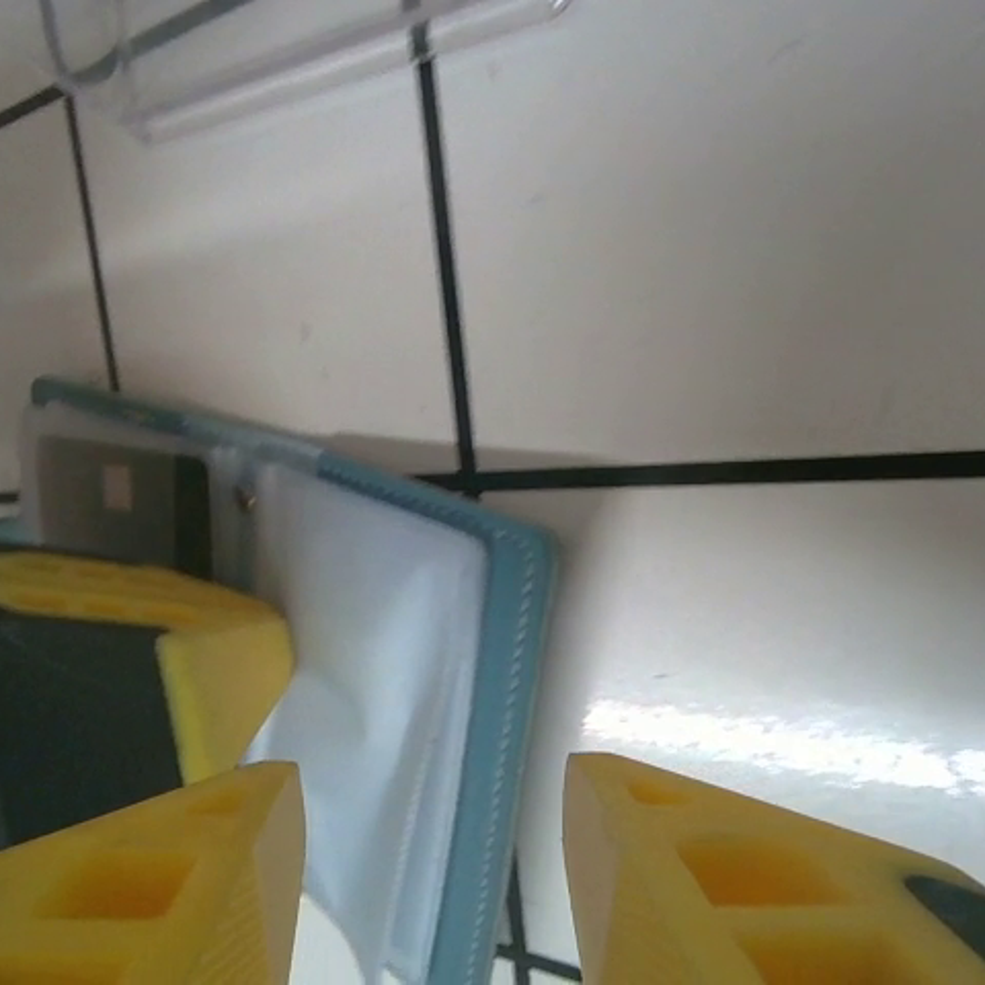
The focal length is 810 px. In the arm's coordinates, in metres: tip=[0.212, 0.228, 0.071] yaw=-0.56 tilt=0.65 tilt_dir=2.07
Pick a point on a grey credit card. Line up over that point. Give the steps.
Grey credit card: at (130, 503)
Going straight down, the gripper lands at: (620, 647)
Offset right in the picture ≈ -0.120 m
Offset up in the picture ≈ 0.018 m
Picture right, in the arm's axes = (cos(yaw), sin(yaw)) = (cos(-0.56), sin(-0.56)) = (0.847, -0.531)
Picture up, in the arm's axes = (-sin(yaw), cos(yaw)) = (0.531, 0.847)
Move = offset right * picture right + offset up * picture up = -0.120 * (0.847, -0.531) + 0.018 * (0.531, 0.847) = (-0.092, 0.079) m
Goal = tip + move = (0.212, 0.228) + (-0.092, 0.079) = (0.120, 0.307) m
Distance to move = sqrt((-0.092)^2 + 0.079^2) = 0.121 m
Lined up before moving (within 0.02 m)? 0.121 >= 0.02, so no
